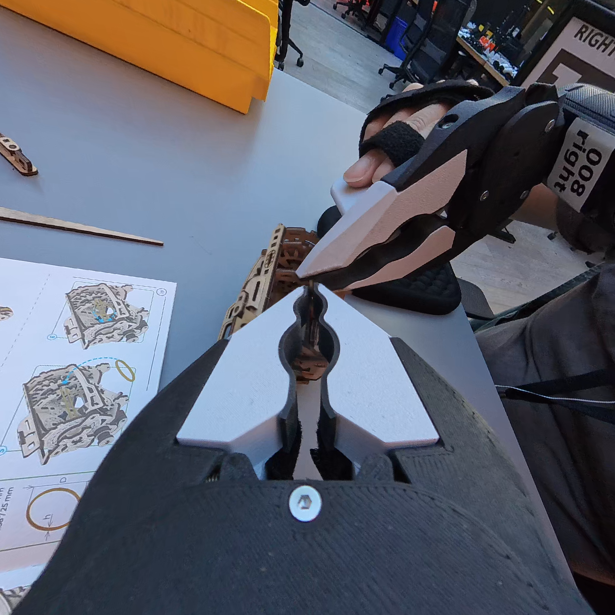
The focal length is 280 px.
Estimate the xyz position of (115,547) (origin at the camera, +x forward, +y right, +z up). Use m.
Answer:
(0.045, -0.031, -0.039)

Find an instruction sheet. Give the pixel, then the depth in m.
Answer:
(74, 357), 0.156 m

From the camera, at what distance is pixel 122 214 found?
0.220 metres

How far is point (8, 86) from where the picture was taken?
0.798 ft

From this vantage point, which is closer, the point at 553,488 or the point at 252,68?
the point at 553,488

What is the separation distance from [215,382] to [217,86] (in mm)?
403

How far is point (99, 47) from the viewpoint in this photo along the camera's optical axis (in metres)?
0.318

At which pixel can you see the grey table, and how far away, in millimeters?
[163, 179], 257 millimeters

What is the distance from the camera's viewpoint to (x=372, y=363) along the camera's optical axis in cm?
8.5

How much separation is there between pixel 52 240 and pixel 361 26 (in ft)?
21.629

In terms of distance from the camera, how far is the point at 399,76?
3.360 meters

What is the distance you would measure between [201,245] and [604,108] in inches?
10.22

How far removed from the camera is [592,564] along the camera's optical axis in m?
0.279

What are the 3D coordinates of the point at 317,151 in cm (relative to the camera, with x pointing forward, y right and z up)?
(40.2, 1.6, 22.4)

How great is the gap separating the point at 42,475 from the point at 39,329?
77 millimetres

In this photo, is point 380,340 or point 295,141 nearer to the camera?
point 380,340

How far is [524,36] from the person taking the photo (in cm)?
400.5

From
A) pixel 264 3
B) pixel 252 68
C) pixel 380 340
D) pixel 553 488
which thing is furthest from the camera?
pixel 264 3

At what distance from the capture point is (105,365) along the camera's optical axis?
0.160 metres
